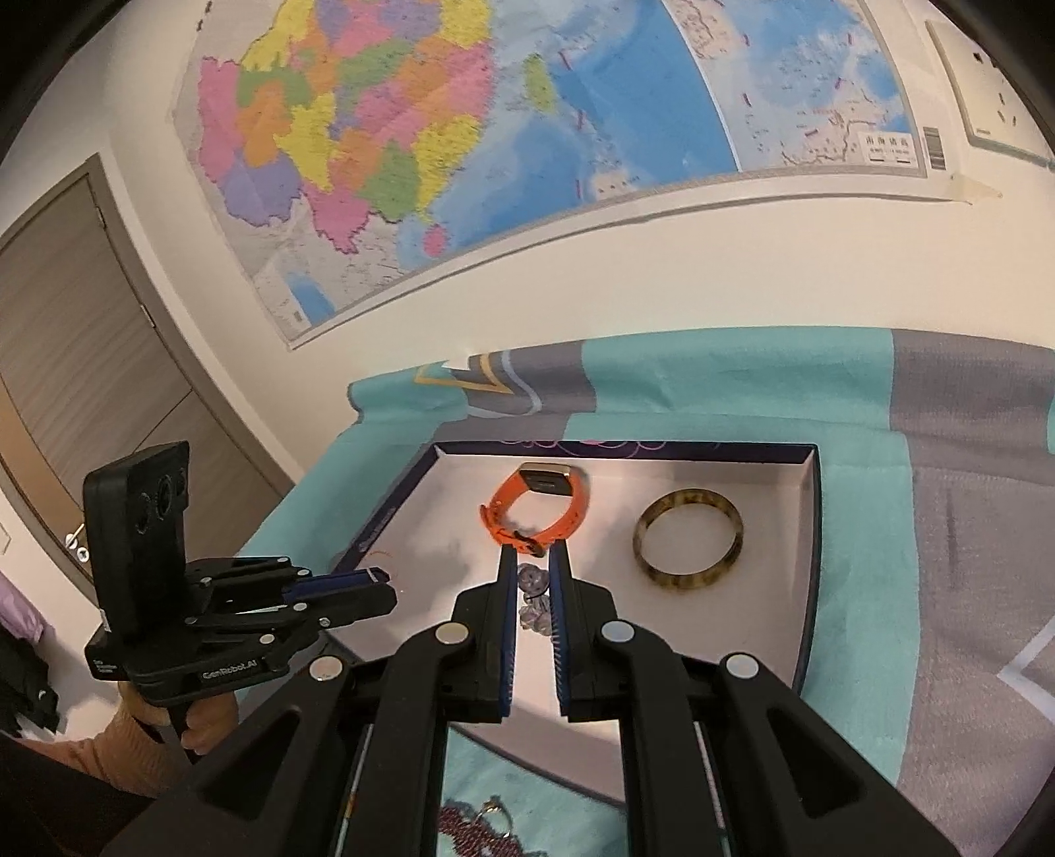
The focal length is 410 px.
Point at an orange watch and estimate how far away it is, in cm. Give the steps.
Position in the image: (562, 480)
Opposite edges: (501, 544), (576, 469)
Apparent size = sqrt((576 - 501)**2 + (544 - 469)**2) = 106 px
Physical size ~ 6.7 cm
Depth = focal length * physical size / apparent size = 410 * 6.7 / 106 = 25.9 cm
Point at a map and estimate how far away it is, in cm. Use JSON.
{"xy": [361, 144], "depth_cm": 28.5}
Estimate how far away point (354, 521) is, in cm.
37.4
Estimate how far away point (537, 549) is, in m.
0.24
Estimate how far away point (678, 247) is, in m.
0.25
